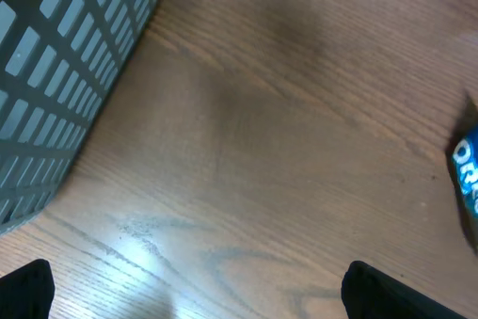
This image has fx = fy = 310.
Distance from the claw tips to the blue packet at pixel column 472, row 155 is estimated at 40.6 cm.
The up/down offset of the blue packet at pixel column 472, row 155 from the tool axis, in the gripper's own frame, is 6.5 cm down.
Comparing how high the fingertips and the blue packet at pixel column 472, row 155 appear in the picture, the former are lower.
